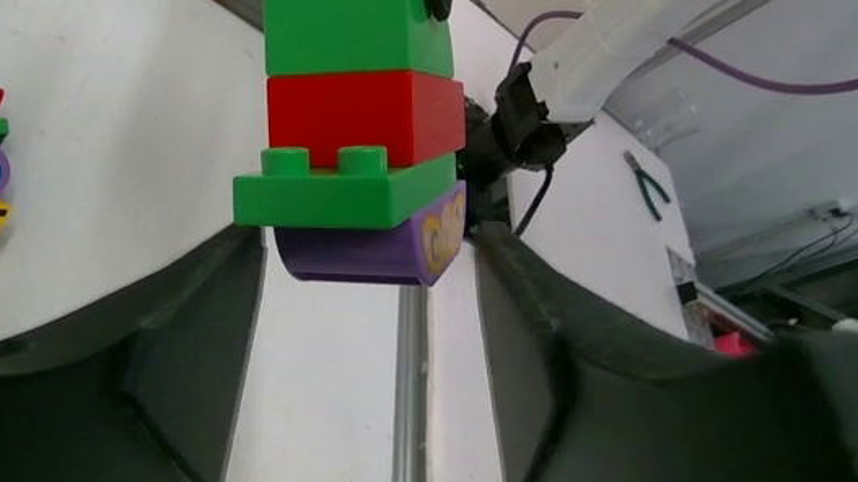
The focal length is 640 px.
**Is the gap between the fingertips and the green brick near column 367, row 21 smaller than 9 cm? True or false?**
true

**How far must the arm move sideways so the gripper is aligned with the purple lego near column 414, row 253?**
Best guess: 1.0 cm to the right.

